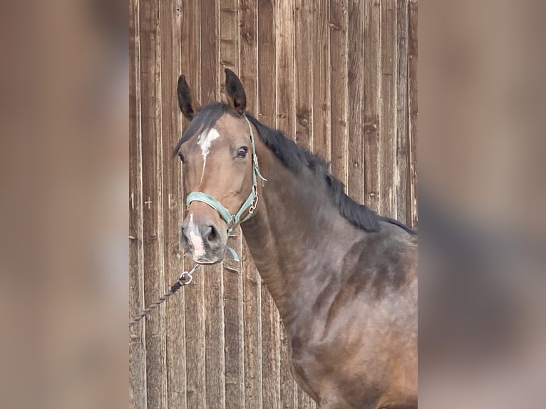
How wide must the gripper open to fit around the halter at column 244, row 206? In centimeters, please.
28
What is the real-world size of the halter at column 244, row 206 at its longest? In centimeters, please.
54
From the lead rope at column 172, row 290, how far is the halter at column 244, row 206? In centimeters, please.
51
